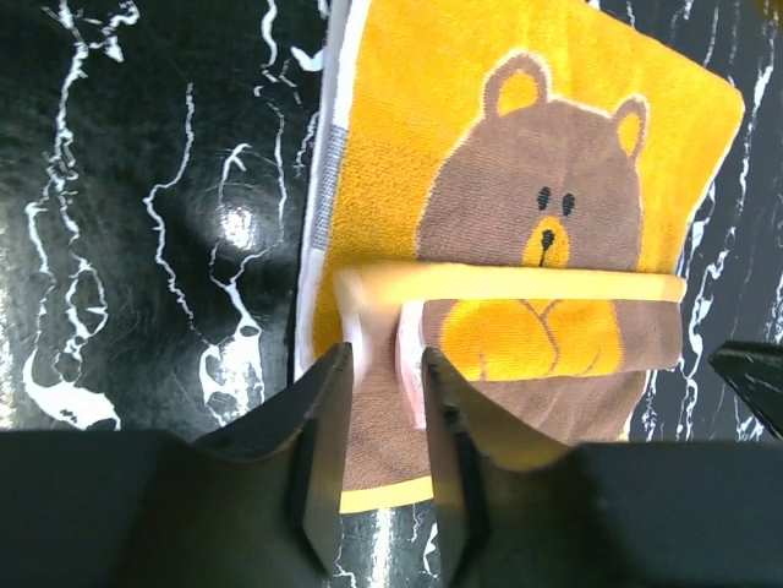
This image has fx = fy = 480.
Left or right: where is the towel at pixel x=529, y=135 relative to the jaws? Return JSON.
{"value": "right"}
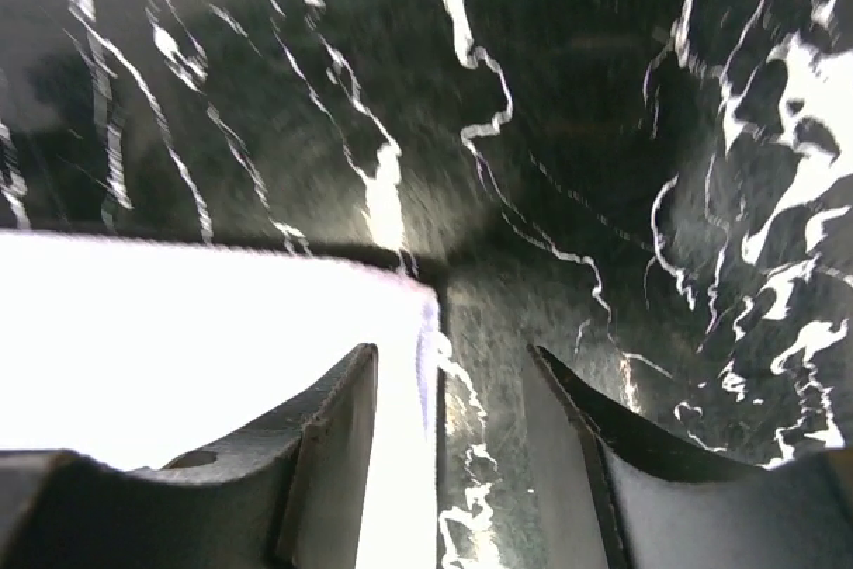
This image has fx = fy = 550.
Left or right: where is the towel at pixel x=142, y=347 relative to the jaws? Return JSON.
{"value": "left"}
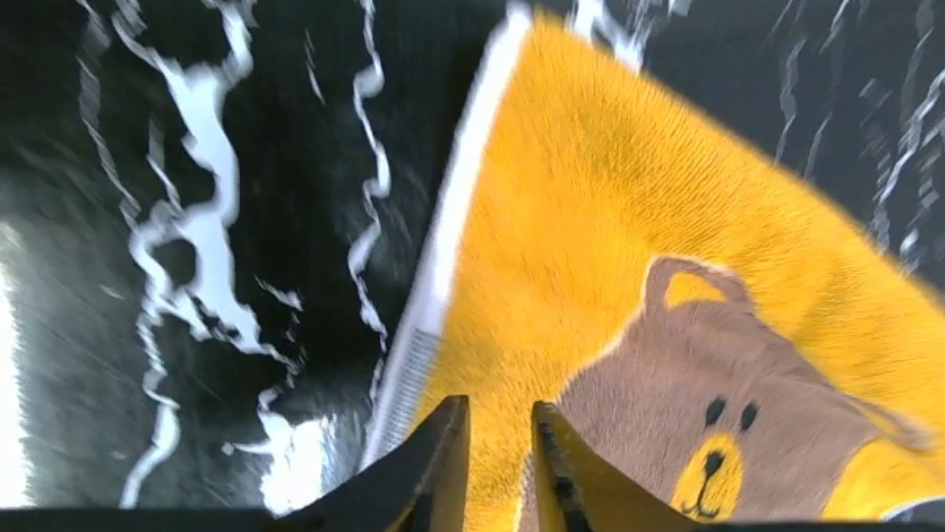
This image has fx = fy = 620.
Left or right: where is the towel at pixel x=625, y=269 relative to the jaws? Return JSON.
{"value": "right"}
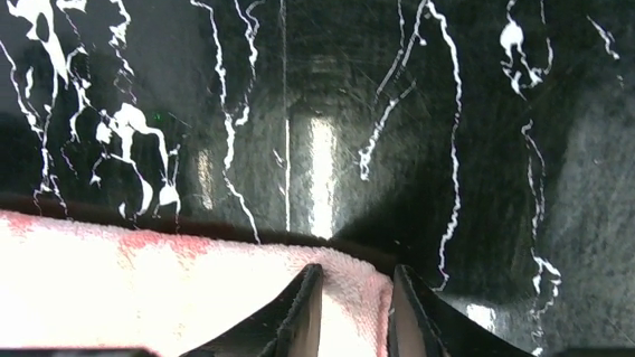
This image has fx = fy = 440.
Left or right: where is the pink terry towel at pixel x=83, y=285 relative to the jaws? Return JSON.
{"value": "left"}
